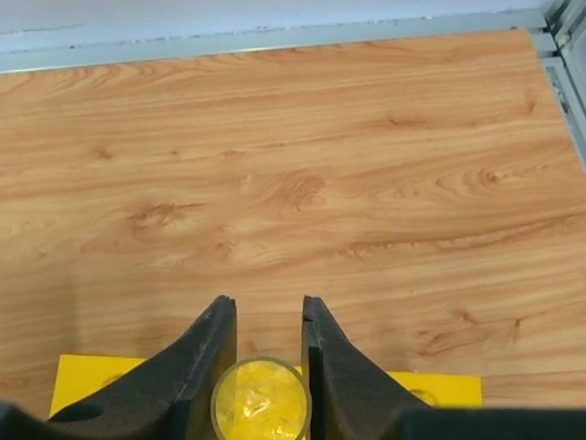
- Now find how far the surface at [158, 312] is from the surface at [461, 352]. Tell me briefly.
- The distance is about 221 mm.
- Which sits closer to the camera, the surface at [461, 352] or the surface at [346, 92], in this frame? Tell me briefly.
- The surface at [461, 352], it seems.
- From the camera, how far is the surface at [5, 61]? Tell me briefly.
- About 480 mm.
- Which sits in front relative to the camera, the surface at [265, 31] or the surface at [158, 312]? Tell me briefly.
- The surface at [158, 312] is closest.
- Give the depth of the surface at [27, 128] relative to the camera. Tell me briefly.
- The surface at [27, 128] sits about 451 mm away.
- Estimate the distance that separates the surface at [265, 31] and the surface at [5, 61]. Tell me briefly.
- The distance is about 227 mm.
